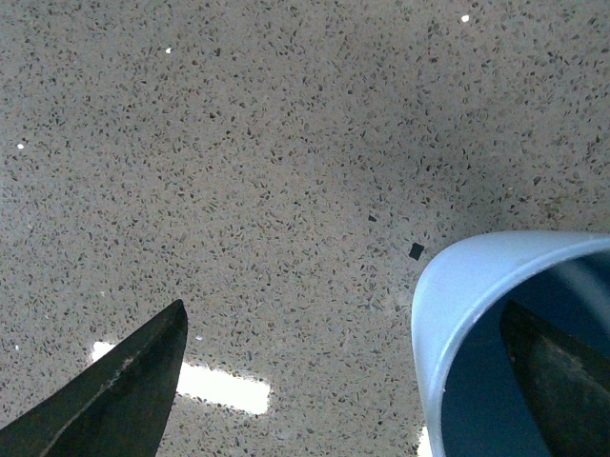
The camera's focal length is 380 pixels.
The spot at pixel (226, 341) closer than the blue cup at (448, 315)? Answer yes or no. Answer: no
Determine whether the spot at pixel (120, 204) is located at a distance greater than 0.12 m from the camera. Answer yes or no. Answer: yes
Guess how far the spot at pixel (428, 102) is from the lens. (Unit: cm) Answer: 17.3 cm
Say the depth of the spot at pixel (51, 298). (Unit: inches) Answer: 8.1 in
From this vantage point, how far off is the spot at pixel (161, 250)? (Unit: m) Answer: 0.195 m
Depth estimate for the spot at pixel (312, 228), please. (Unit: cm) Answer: 18.4 cm
